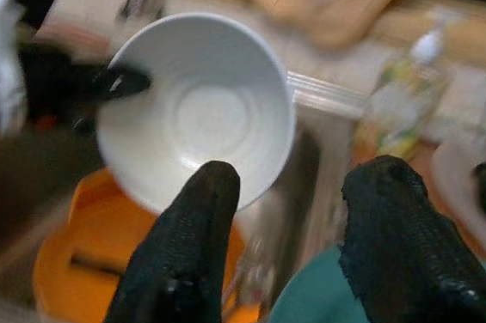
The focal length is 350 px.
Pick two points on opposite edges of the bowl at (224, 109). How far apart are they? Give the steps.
Physical size ≈ 16.1 cm
Opposite edges: (97, 117), (294, 106)
Size in pixels = sqrt((294 - 97)^2 + (117 - 106)^2) = 197 px
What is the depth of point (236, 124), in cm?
32.0
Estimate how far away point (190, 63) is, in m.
0.314
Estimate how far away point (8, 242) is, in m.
0.411
